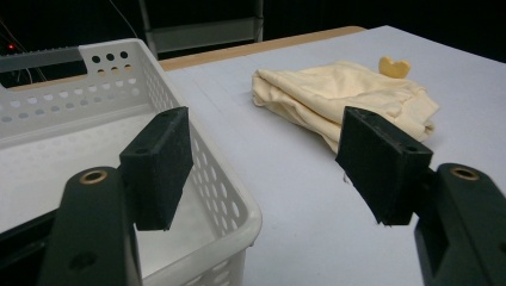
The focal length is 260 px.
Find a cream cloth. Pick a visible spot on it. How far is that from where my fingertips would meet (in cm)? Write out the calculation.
Where the fingertips would meet: at (264, 132), depth ~ 10.8 cm
Cream cloth: at (308, 94), depth ~ 28.3 cm
Forward = object depth - fingertip depth = 28.3 - 10.8 = 17.5 cm
Right of the fingertips ~ 5.5 cm
Down from the fingertips ~ -4.8 cm
Distance = sqrt(forward**2 + right**2 + down**2) = sqrt(17.5**2 + 5.5**2 + (-4.8)**2) = 19.0 cm
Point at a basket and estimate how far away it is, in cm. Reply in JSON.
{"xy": [73, 120], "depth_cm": 30.4}
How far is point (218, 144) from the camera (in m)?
0.282
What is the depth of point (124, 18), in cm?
138.8
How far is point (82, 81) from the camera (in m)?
0.292
